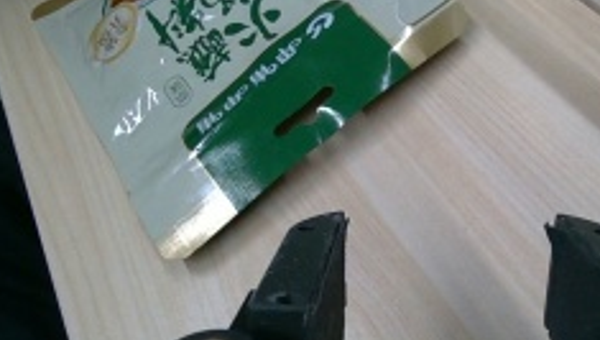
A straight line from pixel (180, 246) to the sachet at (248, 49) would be 7.9 centimeters long.
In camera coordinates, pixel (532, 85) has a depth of 17.3 centimeters.
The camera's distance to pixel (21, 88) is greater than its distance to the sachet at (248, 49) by 6.2 centimeters.
